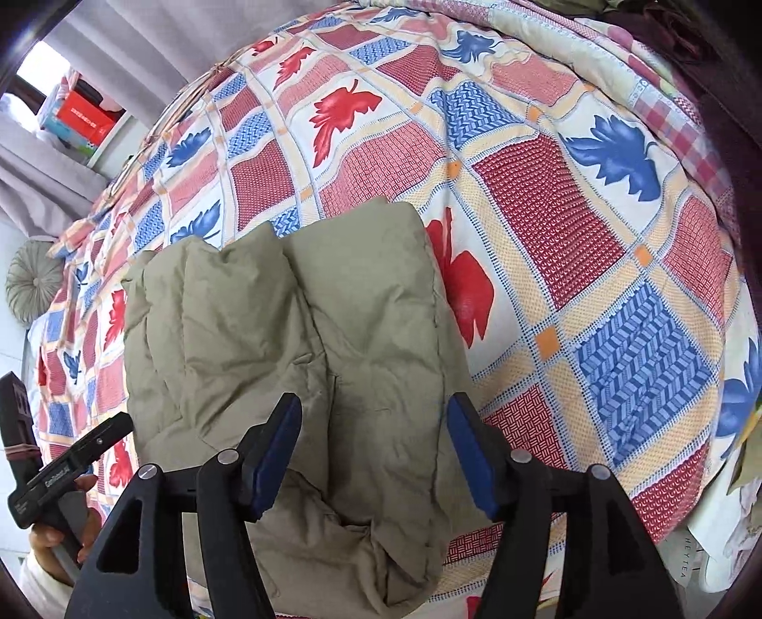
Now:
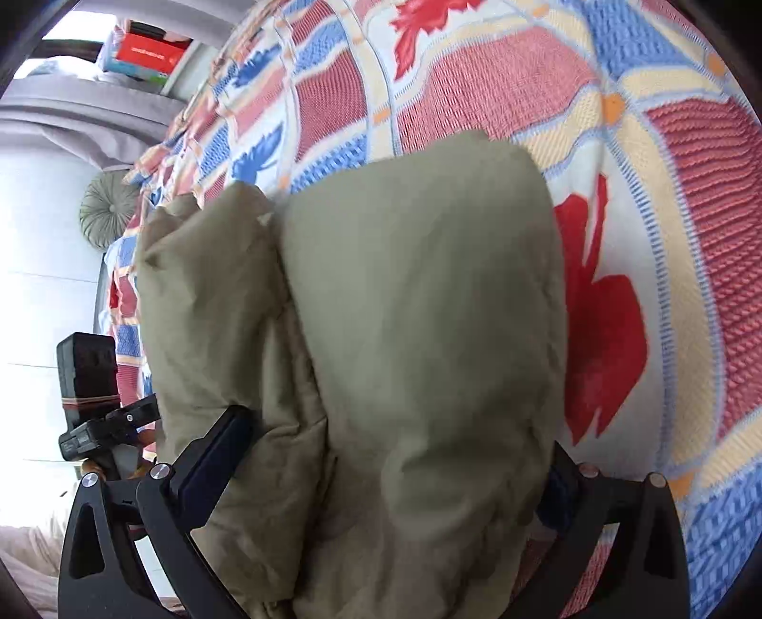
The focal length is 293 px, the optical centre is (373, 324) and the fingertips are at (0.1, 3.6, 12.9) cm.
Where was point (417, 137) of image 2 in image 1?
[335, 207]
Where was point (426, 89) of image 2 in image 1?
[340, 173]
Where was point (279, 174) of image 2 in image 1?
[224, 241]
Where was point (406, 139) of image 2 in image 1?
[327, 208]
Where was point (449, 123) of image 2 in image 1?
[357, 195]
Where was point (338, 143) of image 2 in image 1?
[275, 214]
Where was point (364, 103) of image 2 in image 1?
[291, 184]
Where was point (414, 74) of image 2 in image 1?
[329, 162]
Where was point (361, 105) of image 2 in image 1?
[288, 185]
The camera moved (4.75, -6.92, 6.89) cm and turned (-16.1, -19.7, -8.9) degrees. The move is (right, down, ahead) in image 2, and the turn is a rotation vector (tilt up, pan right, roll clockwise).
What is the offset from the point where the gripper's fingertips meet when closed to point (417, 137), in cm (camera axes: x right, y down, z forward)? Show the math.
In image 1: (335, 207)
Lens distortion: too large to triangulate
Depth ~ 16.3 cm
Right of the camera ~ 3.0 cm
Down from the camera ~ -12.3 cm
Offset = (right, down, depth) - fingertips = (3.0, -12.3, 16.3) - (0.1, 3.6, 12.9) = (2.9, -15.9, 3.4) cm
Between the fingers? no
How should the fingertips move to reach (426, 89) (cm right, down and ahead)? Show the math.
In image 1: (340, 173)
Lens distortion: too large to triangulate
Depth ~ 15.7 cm
Right of the camera ~ 3.9 cm
Down from the camera ~ -16.8 cm
Offset = (right, down, depth) - fingertips = (3.9, -16.8, 15.7) - (0.1, 3.6, 12.9) = (3.8, -20.4, 2.8) cm
Between the fingers? no
